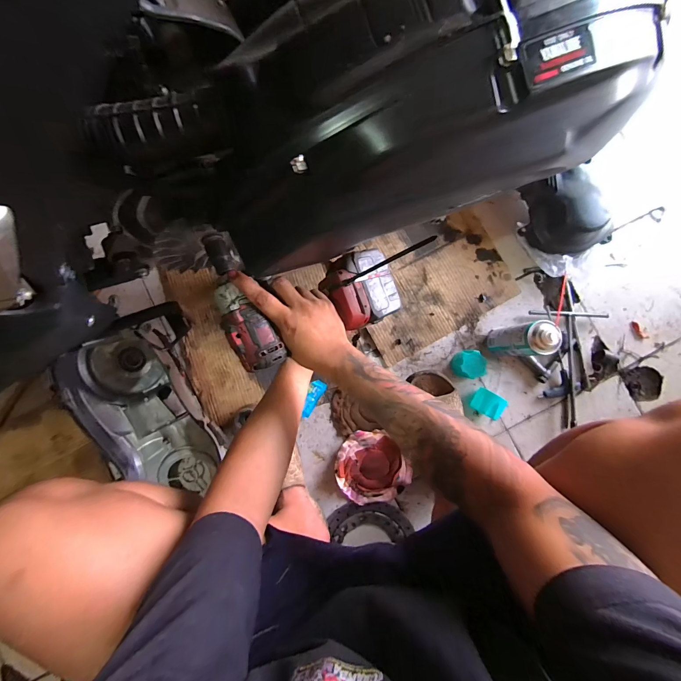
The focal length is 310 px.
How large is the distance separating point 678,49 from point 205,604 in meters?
1.61

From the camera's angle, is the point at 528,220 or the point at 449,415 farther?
the point at 528,220

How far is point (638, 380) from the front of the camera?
0.74 m

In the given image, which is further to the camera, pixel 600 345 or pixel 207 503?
pixel 600 345

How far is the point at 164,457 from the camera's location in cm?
65.1

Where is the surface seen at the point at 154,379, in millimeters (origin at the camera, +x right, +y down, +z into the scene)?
(-399, 84, 667)

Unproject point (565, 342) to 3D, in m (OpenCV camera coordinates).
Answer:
(0.512, 0.005, 0.706)

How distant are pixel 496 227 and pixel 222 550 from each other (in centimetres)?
80.2

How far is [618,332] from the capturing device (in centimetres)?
73.0

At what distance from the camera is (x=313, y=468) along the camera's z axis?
69.3 centimetres

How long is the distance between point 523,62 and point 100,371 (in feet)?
2.62

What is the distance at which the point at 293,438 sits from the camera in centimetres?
43.6

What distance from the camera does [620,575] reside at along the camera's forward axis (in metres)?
0.21

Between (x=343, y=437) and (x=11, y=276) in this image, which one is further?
(x=343, y=437)

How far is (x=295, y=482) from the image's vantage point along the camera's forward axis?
0.61m

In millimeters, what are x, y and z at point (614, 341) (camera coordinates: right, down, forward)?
(643, 2, 728)

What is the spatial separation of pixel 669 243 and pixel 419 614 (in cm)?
97.9

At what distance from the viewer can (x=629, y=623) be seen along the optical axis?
0.607 ft

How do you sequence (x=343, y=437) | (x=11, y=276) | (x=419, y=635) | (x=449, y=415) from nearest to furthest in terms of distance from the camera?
(x=11, y=276)
(x=419, y=635)
(x=449, y=415)
(x=343, y=437)

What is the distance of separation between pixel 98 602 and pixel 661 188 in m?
1.36

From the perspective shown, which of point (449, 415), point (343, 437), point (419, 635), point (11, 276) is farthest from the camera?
point (343, 437)

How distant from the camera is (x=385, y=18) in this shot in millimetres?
192

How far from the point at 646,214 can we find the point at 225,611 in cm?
110.6
